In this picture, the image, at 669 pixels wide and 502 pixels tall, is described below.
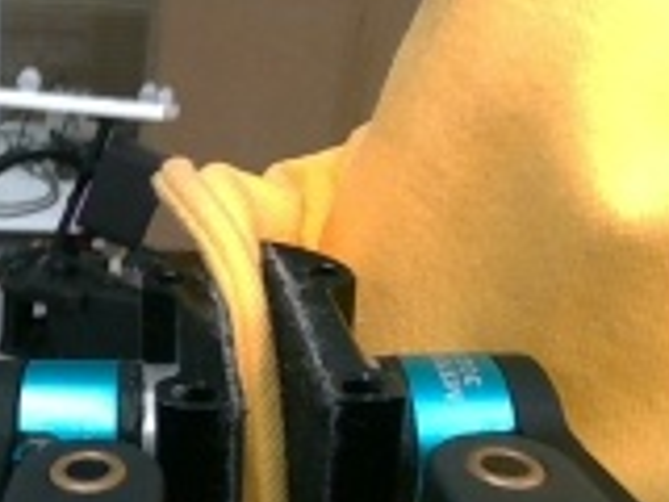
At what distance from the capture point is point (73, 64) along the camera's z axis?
219.6 centimetres

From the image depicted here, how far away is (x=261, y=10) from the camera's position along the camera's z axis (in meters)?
1.689

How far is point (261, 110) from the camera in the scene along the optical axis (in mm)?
1775

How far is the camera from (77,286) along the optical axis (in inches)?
10.04
